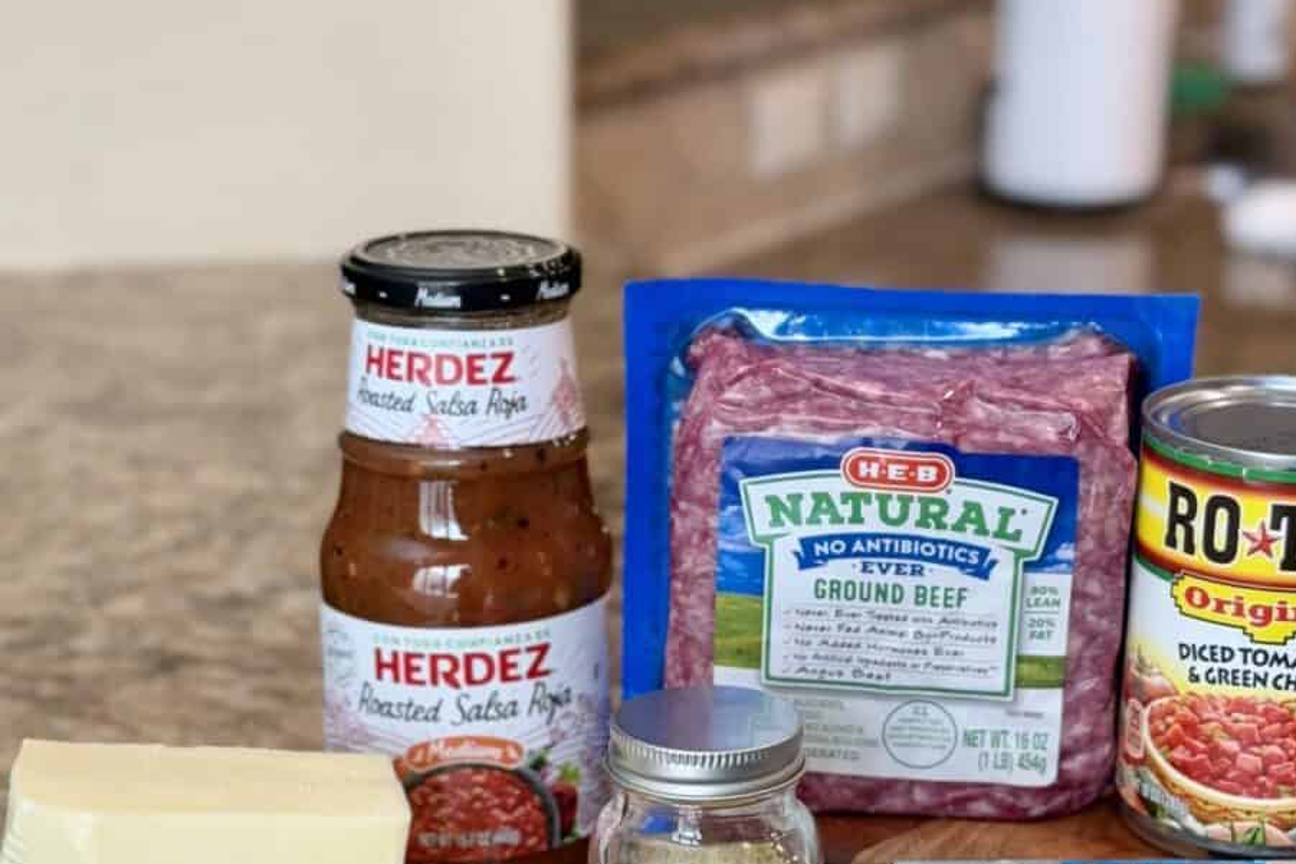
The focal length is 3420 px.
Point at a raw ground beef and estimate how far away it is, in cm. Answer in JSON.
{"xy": [963, 419], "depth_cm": 80.0}
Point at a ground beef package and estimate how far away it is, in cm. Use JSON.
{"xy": [895, 525], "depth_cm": 80.3}
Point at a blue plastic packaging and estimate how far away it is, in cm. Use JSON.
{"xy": [822, 324], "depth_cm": 82.6}
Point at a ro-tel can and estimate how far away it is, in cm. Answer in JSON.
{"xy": [1272, 614], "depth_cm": 76.6}
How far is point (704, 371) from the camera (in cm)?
81.4
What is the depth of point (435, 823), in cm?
81.2
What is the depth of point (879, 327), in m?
0.826
